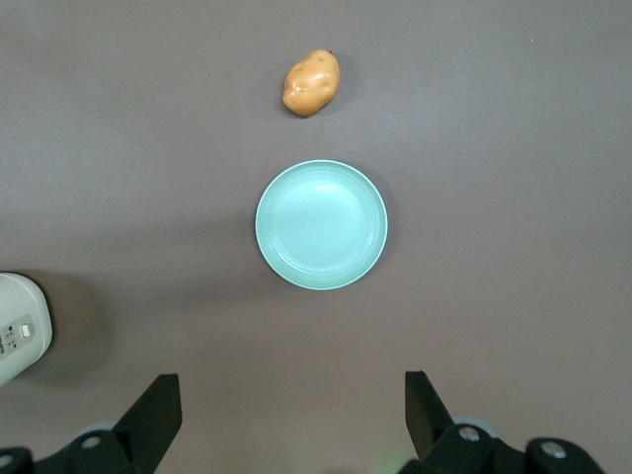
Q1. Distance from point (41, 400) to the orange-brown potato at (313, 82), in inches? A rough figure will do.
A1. 28 inches

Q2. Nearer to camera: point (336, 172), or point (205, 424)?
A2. point (336, 172)

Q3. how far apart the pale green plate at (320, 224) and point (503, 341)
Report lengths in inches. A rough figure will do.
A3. 14 inches

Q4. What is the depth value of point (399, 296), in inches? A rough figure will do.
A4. 24 inches

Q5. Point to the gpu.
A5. not in frame

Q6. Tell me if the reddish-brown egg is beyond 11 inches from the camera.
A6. can't see any reddish-brown egg

